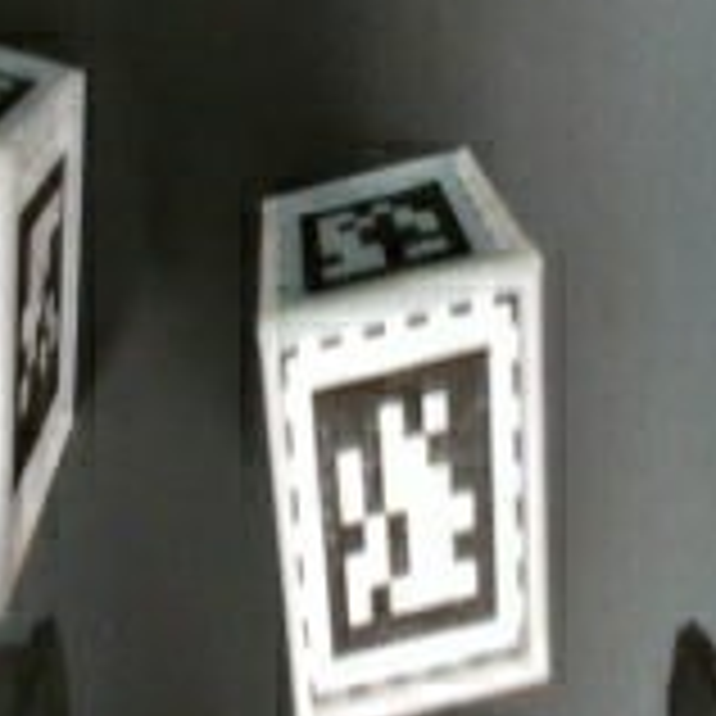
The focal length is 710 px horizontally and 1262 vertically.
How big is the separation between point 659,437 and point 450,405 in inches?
2.17

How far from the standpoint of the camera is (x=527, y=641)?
8.9 cm

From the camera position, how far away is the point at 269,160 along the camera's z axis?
0.340 feet

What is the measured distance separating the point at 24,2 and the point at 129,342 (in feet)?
0.100

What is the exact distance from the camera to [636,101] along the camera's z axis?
0.109m

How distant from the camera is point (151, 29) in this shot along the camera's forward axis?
98 mm

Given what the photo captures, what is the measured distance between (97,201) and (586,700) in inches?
3.75

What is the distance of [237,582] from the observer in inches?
4.62

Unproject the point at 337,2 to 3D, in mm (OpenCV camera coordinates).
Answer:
(-3, -28, 100)

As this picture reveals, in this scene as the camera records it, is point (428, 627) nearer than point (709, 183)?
Yes

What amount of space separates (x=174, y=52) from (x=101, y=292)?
0.023 metres

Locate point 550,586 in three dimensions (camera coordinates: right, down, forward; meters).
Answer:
(0.033, 0.022, 0.124)

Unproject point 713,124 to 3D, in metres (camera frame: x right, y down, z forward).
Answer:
(0.054, -0.020, 0.111)

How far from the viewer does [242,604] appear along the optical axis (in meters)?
0.118

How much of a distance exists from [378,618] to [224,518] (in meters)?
0.037

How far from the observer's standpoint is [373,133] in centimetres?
10.5

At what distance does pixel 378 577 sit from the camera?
0.280 feet

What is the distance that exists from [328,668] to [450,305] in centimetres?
2.9

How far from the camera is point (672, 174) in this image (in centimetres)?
11.2

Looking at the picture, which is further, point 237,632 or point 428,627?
point 237,632
